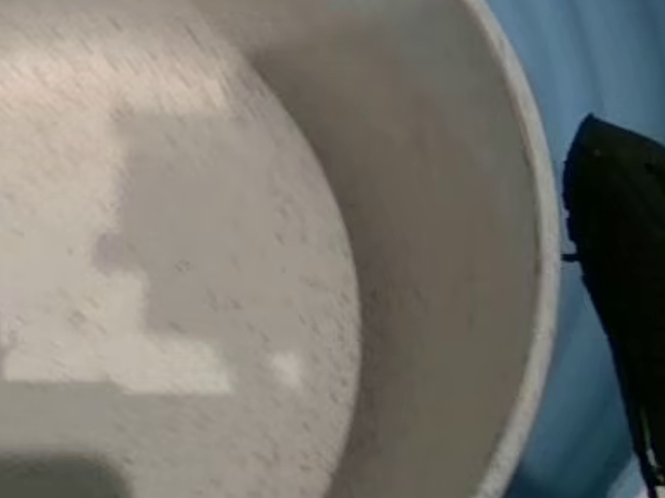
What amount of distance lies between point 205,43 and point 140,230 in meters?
0.03

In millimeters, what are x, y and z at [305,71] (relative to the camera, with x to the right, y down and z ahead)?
(-5, -29, 183)

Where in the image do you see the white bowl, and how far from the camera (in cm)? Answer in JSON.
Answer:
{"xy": [36, 261], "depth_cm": 18.2}

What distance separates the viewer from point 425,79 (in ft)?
0.52

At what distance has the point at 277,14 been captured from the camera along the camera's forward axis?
0.18m

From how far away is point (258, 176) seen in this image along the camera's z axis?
19.0cm

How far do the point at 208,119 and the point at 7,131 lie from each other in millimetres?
35

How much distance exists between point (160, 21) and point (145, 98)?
1.4 cm

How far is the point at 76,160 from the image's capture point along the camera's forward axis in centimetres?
18.8

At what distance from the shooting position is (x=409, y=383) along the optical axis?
167 mm

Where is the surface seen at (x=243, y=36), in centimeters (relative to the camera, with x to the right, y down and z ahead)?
(-1.5, -3.5, 18.5)

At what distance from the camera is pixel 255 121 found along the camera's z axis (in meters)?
0.19

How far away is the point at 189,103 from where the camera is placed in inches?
7.57

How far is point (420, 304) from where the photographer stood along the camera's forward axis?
16.8 centimetres
